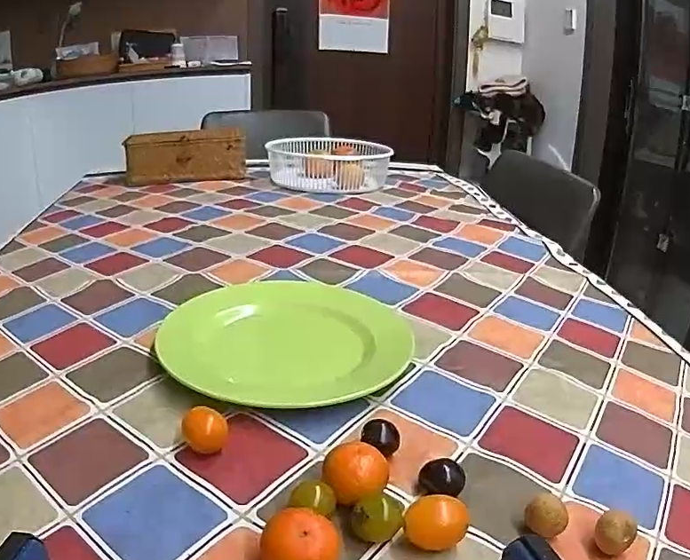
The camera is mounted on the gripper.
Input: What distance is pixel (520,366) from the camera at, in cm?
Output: 48 cm
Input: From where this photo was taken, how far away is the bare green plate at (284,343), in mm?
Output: 478 mm
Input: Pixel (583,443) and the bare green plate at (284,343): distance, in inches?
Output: 11 in
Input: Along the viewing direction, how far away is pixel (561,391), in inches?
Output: 18 in
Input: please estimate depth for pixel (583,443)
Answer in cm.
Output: 38 cm
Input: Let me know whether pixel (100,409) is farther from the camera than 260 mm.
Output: yes
